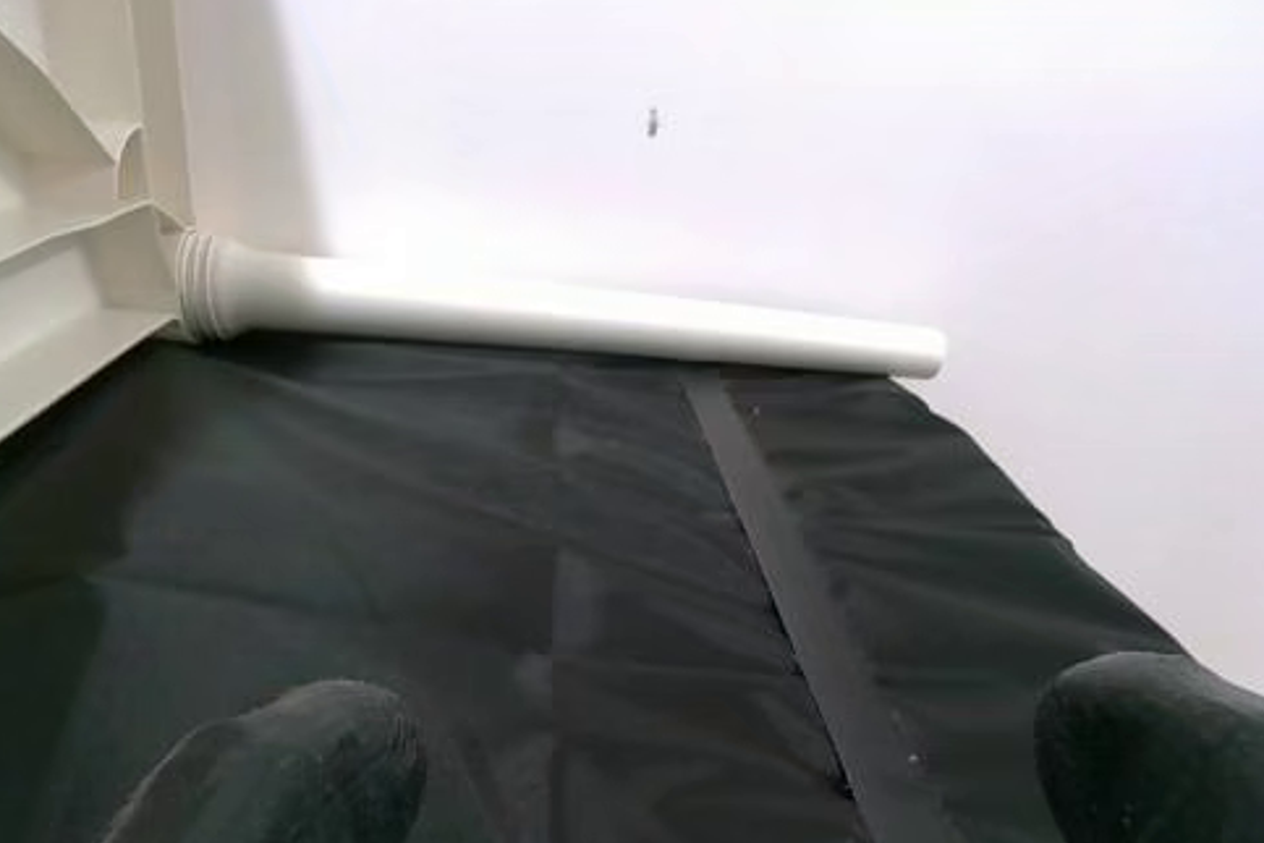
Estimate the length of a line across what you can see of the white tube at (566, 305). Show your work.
Actual size ≈ 34.7 cm
Endpoints: (180, 284), (912, 325)
Apparent size = √((912 − 180)² + (325 − 284)²) = 733 px
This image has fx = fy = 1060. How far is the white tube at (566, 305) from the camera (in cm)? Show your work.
Distance from the camera = focal length × actual size ÷ apparent size = 1060 × 34.7 ÷ 733 = 50.2 cm
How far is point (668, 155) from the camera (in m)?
0.522
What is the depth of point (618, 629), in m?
0.273
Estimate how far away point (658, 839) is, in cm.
19.9
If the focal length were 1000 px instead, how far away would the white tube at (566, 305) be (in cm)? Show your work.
Distance from the camera = focal length × actual size ÷ apparent size = 1000 × 34.7 ÷ 733 = 47.3 cm
